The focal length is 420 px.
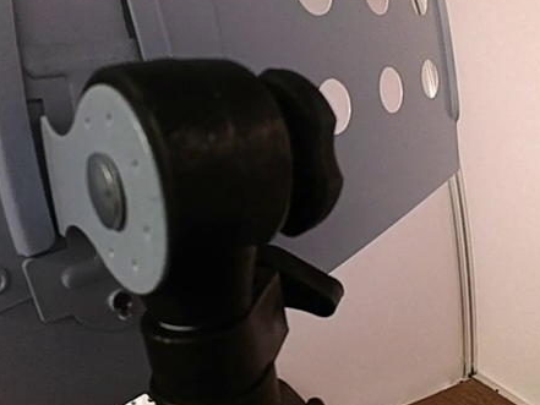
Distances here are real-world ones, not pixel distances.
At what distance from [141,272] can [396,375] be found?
0.979 meters

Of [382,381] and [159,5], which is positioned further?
[382,381]

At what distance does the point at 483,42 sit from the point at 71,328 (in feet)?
2.898

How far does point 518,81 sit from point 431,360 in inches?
25.80

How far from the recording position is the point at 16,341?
7.4 centimetres

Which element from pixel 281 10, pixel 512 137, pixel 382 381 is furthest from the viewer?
pixel 382 381

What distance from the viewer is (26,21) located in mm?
67

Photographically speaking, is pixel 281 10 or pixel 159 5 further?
pixel 281 10

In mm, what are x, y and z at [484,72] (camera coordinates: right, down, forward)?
(446, -263, 753)

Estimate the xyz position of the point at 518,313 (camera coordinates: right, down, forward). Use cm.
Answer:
(52.5, 23.3, 74.8)

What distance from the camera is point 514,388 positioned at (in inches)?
29.76

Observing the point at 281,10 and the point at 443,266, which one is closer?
the point at 281,10

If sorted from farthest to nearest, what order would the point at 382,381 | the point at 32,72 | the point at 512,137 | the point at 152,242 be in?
the point at 382,381 → the point at 512,137 → the point at 32,72 → the point at 152,242

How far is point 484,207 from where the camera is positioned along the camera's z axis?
835 mm

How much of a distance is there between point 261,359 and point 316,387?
2.904 ft

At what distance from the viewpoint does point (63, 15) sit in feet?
0.240

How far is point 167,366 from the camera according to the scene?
0.058 meters

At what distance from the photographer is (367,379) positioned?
2.872 ft

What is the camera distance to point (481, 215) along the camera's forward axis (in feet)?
2.784

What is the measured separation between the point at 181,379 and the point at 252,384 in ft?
0.037

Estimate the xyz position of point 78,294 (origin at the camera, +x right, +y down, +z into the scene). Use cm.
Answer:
(-4.1, 2.0, 8.2)

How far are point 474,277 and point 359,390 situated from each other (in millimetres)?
377

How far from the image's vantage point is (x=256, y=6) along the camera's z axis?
11.5 cm
